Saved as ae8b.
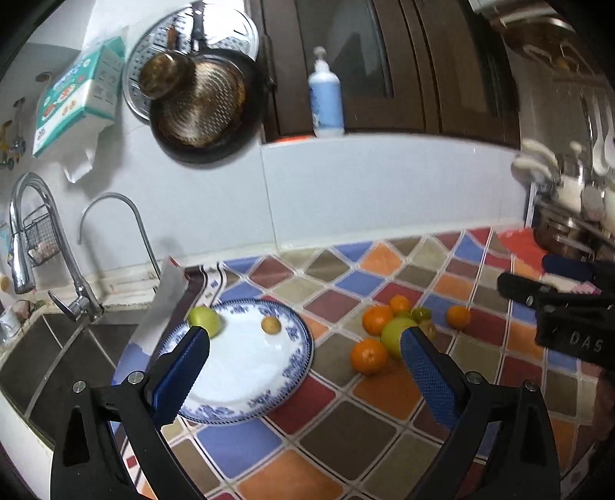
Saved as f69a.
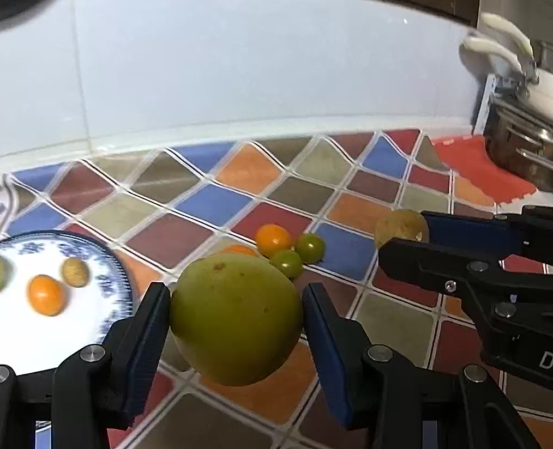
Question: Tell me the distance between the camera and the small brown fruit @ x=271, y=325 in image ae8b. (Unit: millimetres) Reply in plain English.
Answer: Maybe 309 mm.

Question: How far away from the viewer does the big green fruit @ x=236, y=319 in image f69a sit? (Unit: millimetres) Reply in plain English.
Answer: Somewhere near 100 mm.

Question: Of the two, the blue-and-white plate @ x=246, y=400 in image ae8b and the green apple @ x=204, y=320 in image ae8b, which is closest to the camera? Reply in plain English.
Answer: The closer one is the blue-and-white plate.

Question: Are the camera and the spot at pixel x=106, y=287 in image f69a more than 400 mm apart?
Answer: No

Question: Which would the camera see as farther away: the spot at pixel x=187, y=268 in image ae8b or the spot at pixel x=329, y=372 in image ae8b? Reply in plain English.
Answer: It would be the spot at pixel x=187, y=268 in image ae8b.

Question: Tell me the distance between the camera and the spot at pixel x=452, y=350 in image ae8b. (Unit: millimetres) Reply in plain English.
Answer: Roughly 242 mm.

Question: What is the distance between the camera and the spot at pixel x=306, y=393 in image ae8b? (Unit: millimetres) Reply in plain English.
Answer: Maybe 228 mm.

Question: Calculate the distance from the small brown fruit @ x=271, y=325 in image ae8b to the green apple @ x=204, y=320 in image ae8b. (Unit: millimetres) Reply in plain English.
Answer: 94 mm

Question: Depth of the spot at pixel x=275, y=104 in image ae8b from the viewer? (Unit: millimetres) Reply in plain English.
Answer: Maybe 408 mm.

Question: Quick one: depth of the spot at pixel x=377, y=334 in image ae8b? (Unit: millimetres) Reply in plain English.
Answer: Roughly 278 mm.

